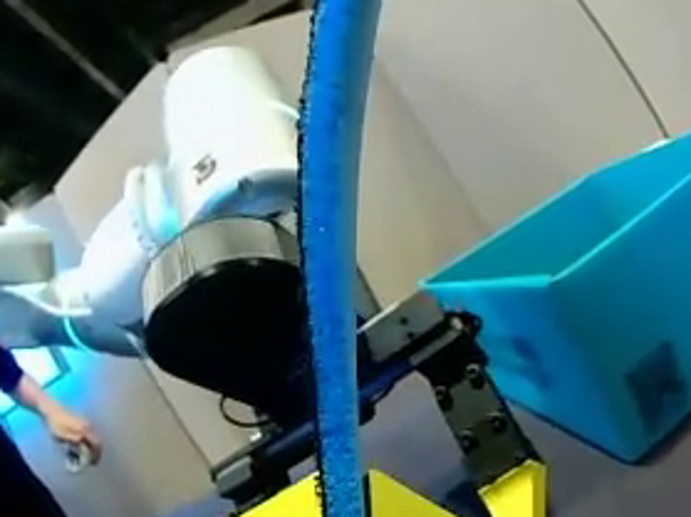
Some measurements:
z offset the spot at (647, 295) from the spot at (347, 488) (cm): 21.3
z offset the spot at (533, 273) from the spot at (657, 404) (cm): 37.1
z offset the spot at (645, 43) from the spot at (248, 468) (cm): 138.7
